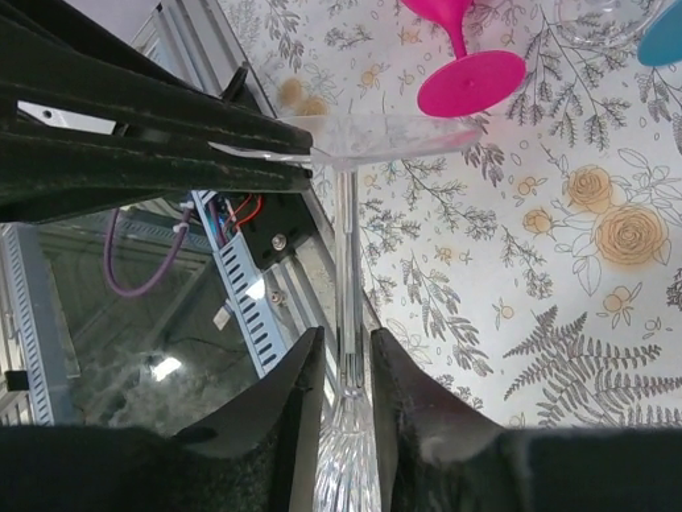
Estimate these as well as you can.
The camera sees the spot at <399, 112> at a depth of 42.8 cm.
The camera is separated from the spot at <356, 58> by 46.2 cm.
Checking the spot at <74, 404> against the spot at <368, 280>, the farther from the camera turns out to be the spot at <74, 404>.
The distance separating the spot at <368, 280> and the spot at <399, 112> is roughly 14.0 cm.
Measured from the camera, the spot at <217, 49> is 57.5 cm away.
